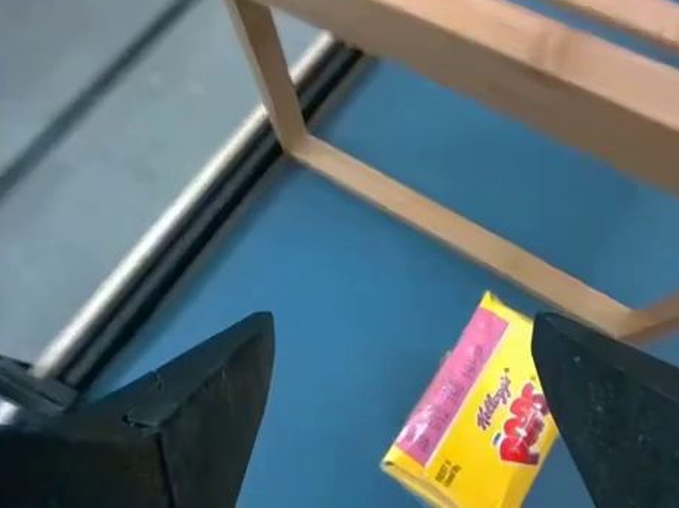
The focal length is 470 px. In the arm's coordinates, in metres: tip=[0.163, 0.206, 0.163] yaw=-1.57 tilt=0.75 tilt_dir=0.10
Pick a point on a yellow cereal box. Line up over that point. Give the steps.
Yellow cereal box: pixel (476, 437)
Where the gripper would land: (410, 400)
Error right in the picture ≈ 0.020 m
Error up in the picture ≈ -0.022 m
Picture right, in the arm's axes = (cos(yaw), sin(yaw)) = (cos(-1.57), sin(-1.57)) = (0.001, -1.000)
Picture up, in the arm's axes = (-sin(yaw), cos(yaw)) = (1.000, 0.001)
Move = error right · picture right + error up · picture up = 0.020 · (0.001, -1.000) + (-0.022) · (1.000, 0.001) = (-0.022, -0.020) m
New position = tip + move = (0.163, 0.206) + (-0.022, -0.020) = (0.141, 0.186) m
Length of the move = √((-0.022)² + (-0.020)²) = 0.030 m
Lined up before the move (within 0.02 m)? 0.030 ≥ 0.02, so no
